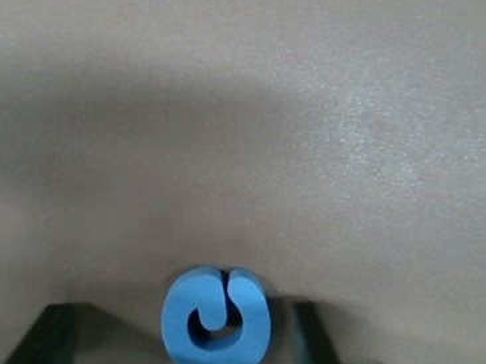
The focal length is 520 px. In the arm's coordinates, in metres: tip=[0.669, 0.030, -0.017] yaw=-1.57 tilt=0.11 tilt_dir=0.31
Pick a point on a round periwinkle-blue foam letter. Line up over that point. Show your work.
Round periwinkle-blue foam letter: at (214, 323)
Spot straight below the gripper: (181, 322)
Offset right in the image ≈ 0.012 m
Offset up in the image ≈ 0.008 m
Image right, in the arm's axes = (cos(yaw), sin(yaw)) = (cos(-1.57), sin(-1.57)) = (0.001, -1.000)
Image up, in the arm's axes = (-sin(yaw), cos(yaw)) = (1.000, 0.001)
Move = offset right × image right + offset up × image up = 0.012 × (0.001, -1.000) + 0.008 × (1.000, 0.001) = (0.008, -0.012) m
Goal = tip + move = (0.669, 0.030) + (0.008, -0.012) = (0.677, 0.018) m
Distance to move = √(0.008² + (-0.012)²) = 0.014 m
Lined up before moving (within 0.02 m)? 0.014 < 0.02, so yes
